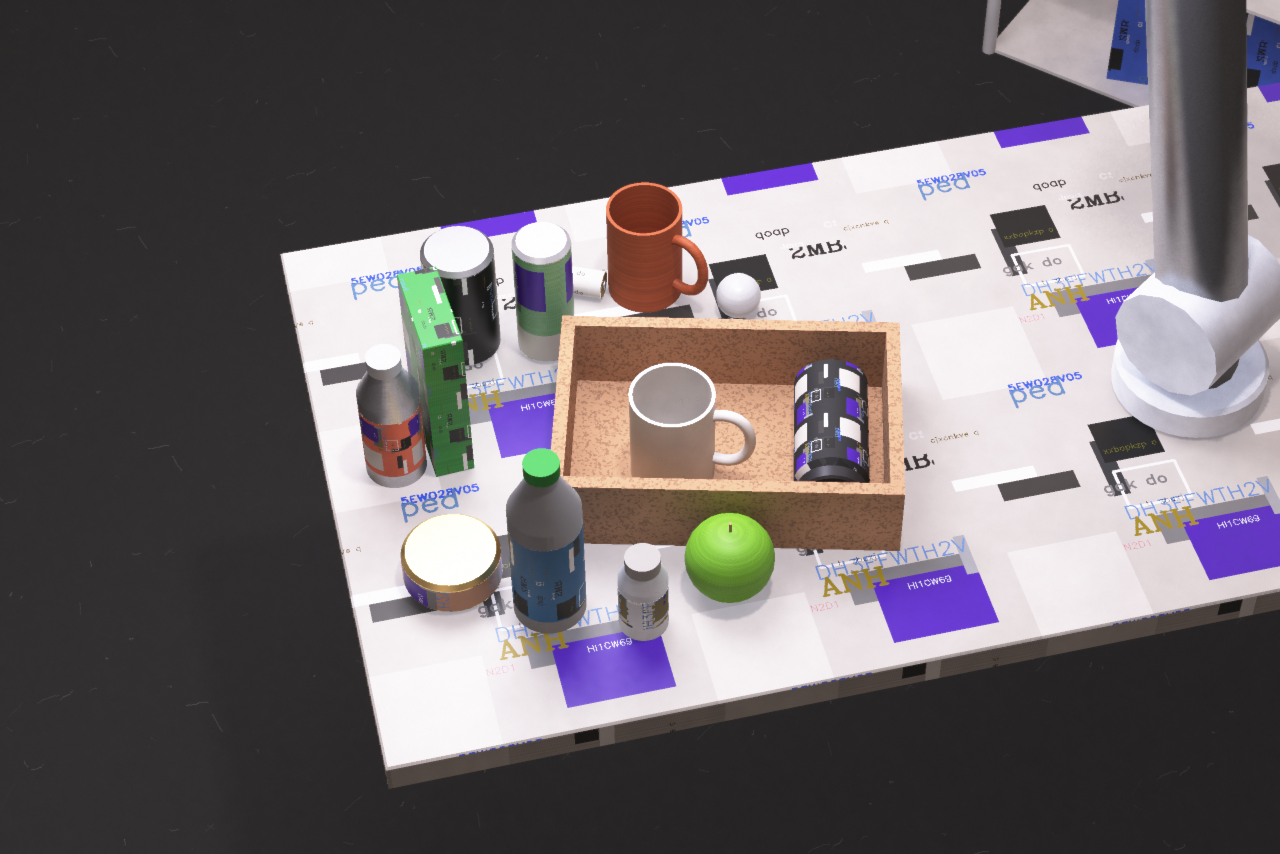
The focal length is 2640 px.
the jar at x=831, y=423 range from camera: 2.28 m.
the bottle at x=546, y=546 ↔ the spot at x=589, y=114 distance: 1.53 m.
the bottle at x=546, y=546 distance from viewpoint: 2.13 m.
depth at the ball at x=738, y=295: 2.42 m.
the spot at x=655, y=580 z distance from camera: 2.16 m.
